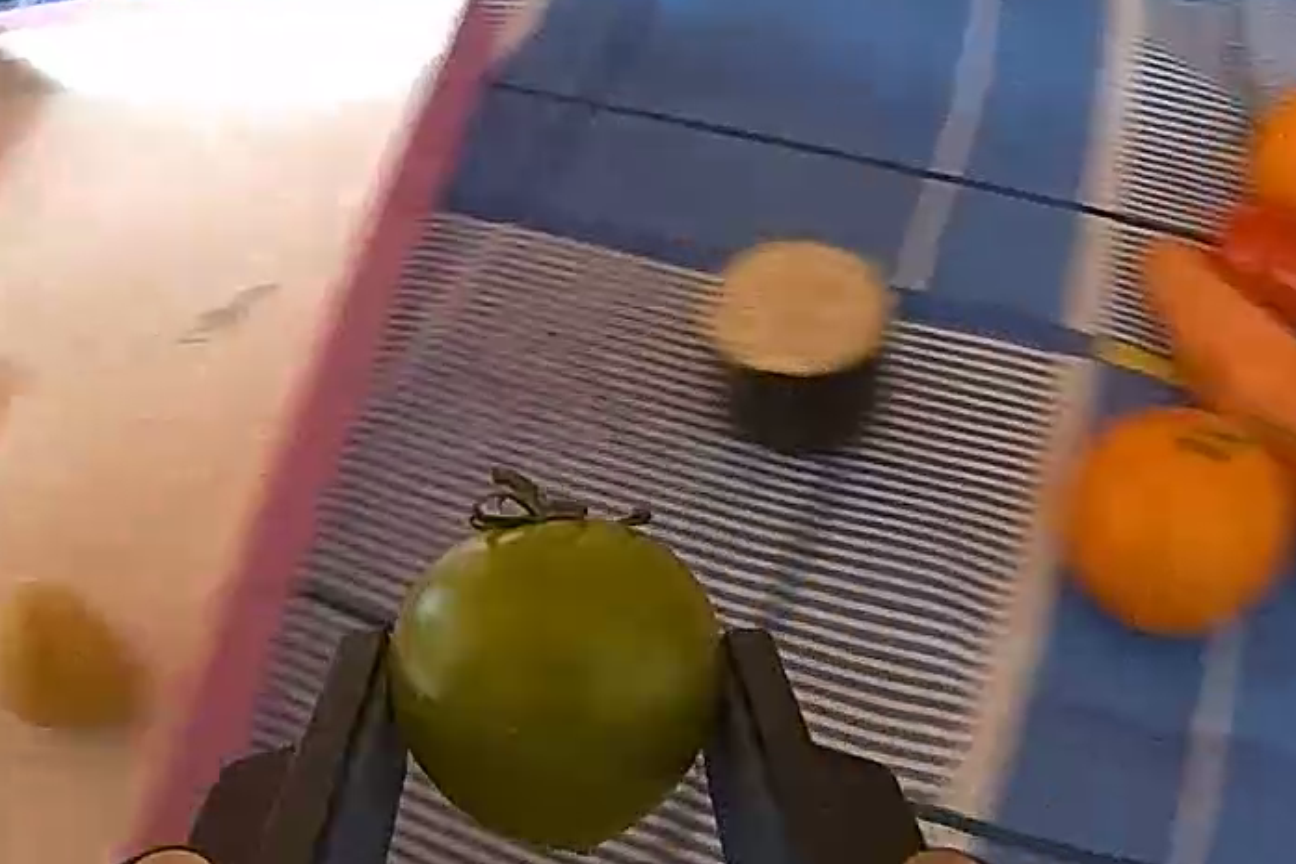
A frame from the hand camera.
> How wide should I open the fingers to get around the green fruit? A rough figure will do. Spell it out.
three centimetres
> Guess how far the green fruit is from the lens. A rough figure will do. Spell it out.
eleven centimetres
